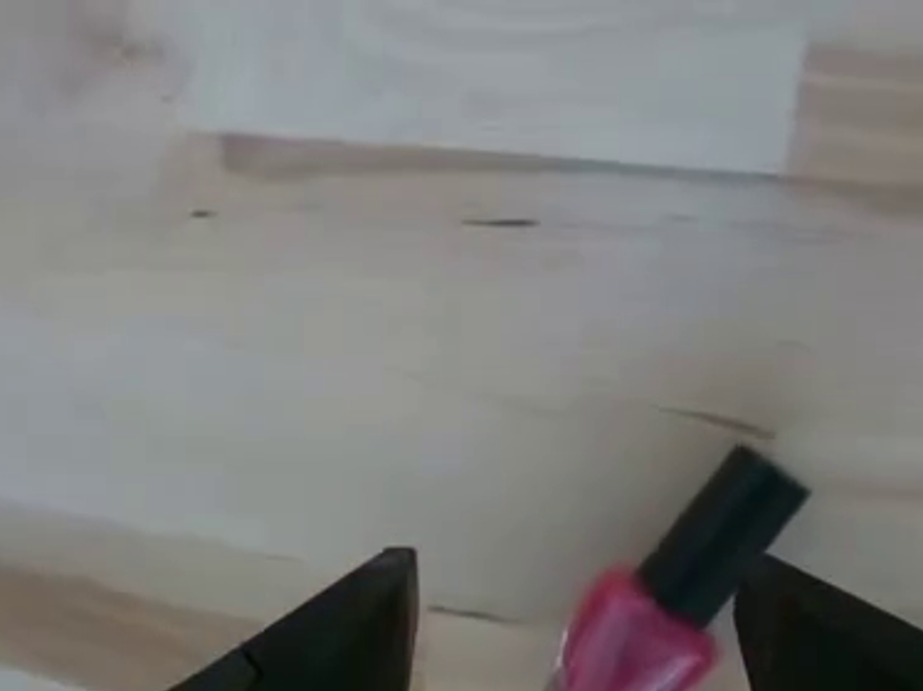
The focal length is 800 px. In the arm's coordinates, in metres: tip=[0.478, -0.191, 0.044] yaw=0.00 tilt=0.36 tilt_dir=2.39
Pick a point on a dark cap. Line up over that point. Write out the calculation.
Dark cap: at (734, 519)
Going straight down, the gripper lands at: (625, 505)
Error right in the picture ≈ 0.022 m
Error up in the picture ≈ 0.001 m
Picture right, in the arm's axes = (cos(yaw), sin(yaw)) = (cos(0.00), sin(0.00)) = (1.000, 0.000)
Picture up, in the arm's axes = (-sin(yaw), cos(yaw)) = (0.000, 1.000)
Move = error right * picture right + error up * picture up = 0.022 * (1.000, 0.000) + 0.001 * (0.000, 1.000) = (0.022, 0.001) m
Goal = tip + move = (0.478, -0.191) + (0.022, 0.001) = (0.500, -0.190) m
Length of the move = sqrt(0.022^2 + 0.001^2) = 0.022 m
Lined up before moving (within 0.02 m)? 0.022 >= 0.02, so no
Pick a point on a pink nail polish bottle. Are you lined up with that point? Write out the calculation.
Pink nail polish bottle: at (640, 652)
Going straight down, the gripper lands at: (625, 505)
Error right in the picture ≈ 0.006 m
Error up in the picture ≈ -0.025 m
Picture right, in the arm's axes = (cos(yaw), sin(yaw)) = (cos(0.00), sin(0.00)) = (1.000, 0.000)
Picture up, in the arm's axes = (-sin(yaw), cos(yaw)) = (0.000, 1.000)
Move = error right * picture right + error up * picture up = 0.006 * (1.000, 0.000) + (-0.025) * (0.000, 1.000) = (0.006, -0.025) m
Goal = tip + move = (0.478, -0.191) + (0.006, -0.025) = (0.484, -0.216) m
Length of the move = sqrt(0.006^2 + (-0.025)^2) = 0.026 m
Lined up (within 0.02 m)? 0.026 >= 0.02, so no
